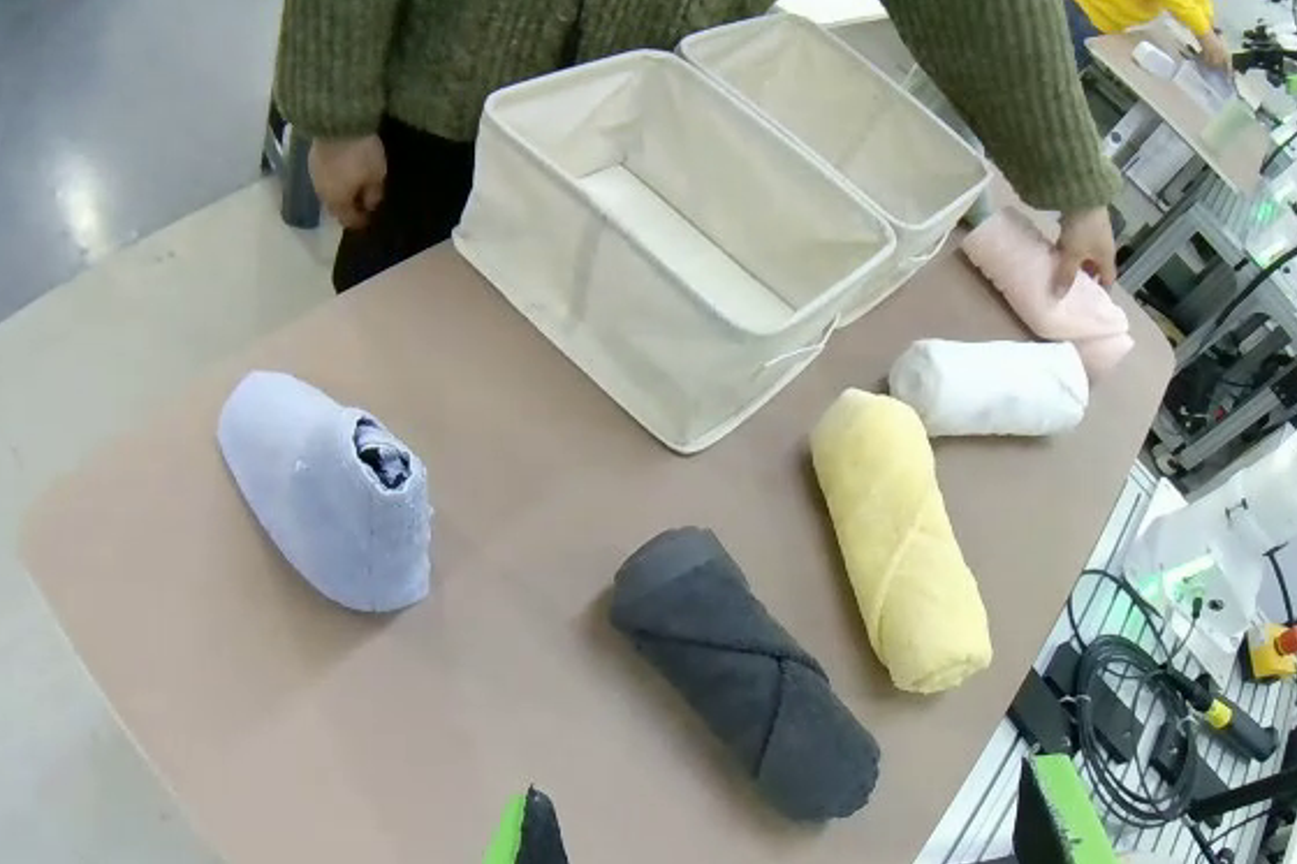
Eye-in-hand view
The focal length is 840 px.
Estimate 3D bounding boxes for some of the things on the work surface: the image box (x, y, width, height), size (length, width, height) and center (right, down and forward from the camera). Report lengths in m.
dark gray rolled towel: [609, 528, 271, 292], [0.203, 0.070, 0.079], [0.053, 0.160, 0.502] m
yellow rolled towel: [811, 389, 180, 304], [0.226, 0.071, 0.078], [0.177, 0.084, 0.602] m

